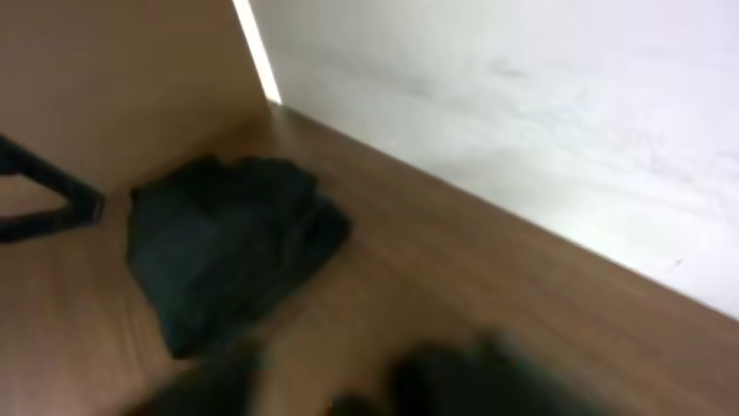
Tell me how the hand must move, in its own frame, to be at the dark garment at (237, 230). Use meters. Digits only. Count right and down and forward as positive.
[-0.13, 0.11, 0.27]
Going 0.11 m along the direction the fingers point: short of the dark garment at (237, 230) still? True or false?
True.
